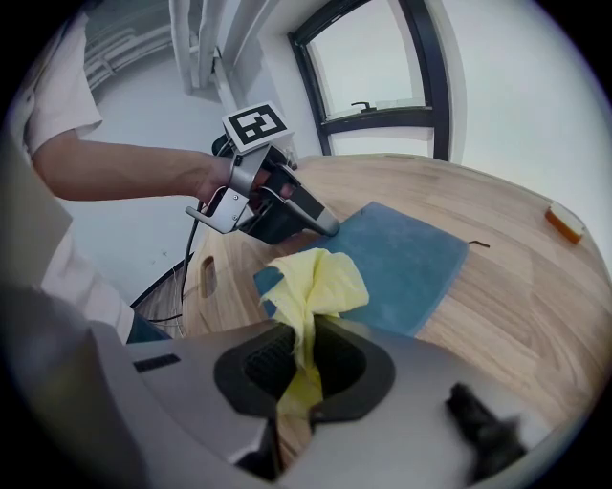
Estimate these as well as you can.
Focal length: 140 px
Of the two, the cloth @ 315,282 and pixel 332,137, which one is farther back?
pixel 332,137
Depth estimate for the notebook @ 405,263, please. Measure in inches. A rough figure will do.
5 inches
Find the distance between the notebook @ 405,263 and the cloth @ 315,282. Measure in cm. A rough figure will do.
9 centimetres
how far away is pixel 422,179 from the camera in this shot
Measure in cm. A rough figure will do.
27 centimetres
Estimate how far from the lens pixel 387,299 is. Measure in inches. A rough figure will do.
4 inches
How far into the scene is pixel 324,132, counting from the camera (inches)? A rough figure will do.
40 inches
